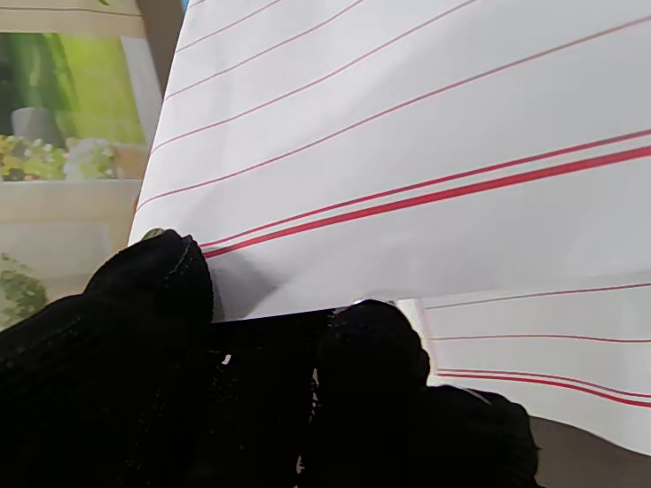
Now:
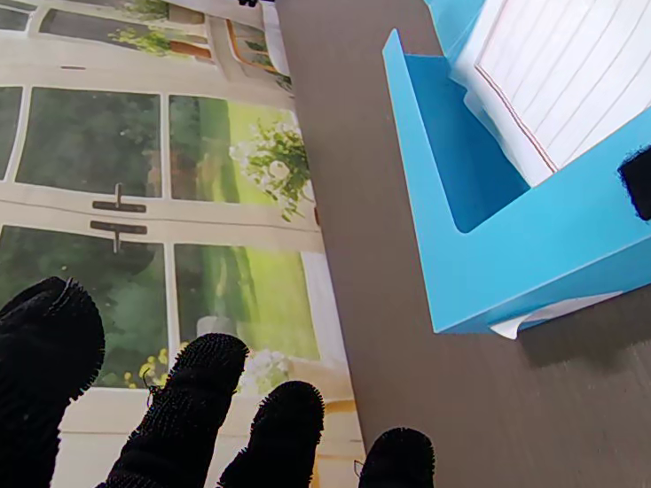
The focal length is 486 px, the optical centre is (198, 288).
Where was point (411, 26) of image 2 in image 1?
out of view
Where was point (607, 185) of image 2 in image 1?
out of view
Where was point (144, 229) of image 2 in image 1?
out of view
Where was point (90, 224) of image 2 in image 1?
out of view
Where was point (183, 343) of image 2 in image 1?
out of view
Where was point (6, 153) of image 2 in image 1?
out of view
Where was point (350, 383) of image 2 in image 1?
hidden
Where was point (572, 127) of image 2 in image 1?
out of view
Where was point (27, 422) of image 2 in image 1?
on the gripper
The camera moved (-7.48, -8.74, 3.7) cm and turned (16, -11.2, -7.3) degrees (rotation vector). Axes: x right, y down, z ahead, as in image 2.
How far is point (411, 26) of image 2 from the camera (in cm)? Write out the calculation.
In image 1: out of view, so can't triangulate
Estimated depth: about 44.0 cm
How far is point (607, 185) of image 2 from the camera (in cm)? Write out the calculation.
In image 1: out of view, so can't triangulate
Estimated depth: about 19.5 cm
